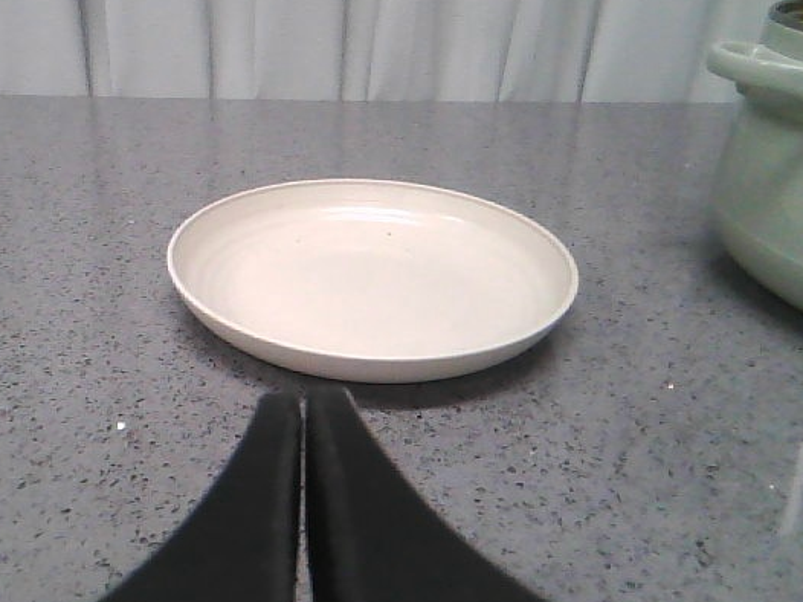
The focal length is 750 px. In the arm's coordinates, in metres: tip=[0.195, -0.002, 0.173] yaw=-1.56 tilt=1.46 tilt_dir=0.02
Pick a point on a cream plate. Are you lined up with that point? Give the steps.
Cream plate: pixel (342, 278)
Spot straight below the gripper: below the picture
Gap right in the picture ≈ 0.027 m
Gap up in the picture ≈ 0.247 m
Picture right, in the arm's axes = (cos(yaw), sin(yaw)) = (cos(-1.56), sin(-1.56)) = (0.011, -1.000)
Picture up, in the arm's axes = (-sin(yaw), cos(yaw)) = (1.000, 0.011)
Move = gap right · picture right + gap up · picture up = 0.027 · (0.011, -1.000) + 0.247 · (1.000, 0.011) = (0.247, -0.024) m
Target = tip + move = (0.195, -0.002) + (0.247, -0.024) = (0.442, -0.026) m
Length of the move = √(0.247² + (-0.024)²) = 0.248 m
Lined up (within 0.02 m)? 0.248 ≥ 0.02, so no
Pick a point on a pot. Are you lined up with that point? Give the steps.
Pot: pixel (761, 184)
Spot straight below the gripper: below the picture
Gap right in the picture ≈ 0.220 m
Gap up in the picture ≈ 0.238 m
Picture right, in the arm's axes = (cos(yaw), sin(yaw)) = (cos(-1.56), sin(-1.56)) = (0.011, -1.000)
Picture up, in the arm's axes = (-sin(yaw), cos(yaw)) = (1.000, 0.011)
Move = gap right · picture right + gap up · picture up = 0.220 · (0.011, -1.000) + 0.238 · (1.000, 0.011) = (0.240, -0.217) m
Target = tip + move = (0.195, -0.002) + (0.240, -0.217) = (0.435, -0.219) m
Length of the move = √(0.240² + (-0.217)²) = 0.324 m
Lined up (within 0.02 m)? 0.324 ≥ 0.02, so no
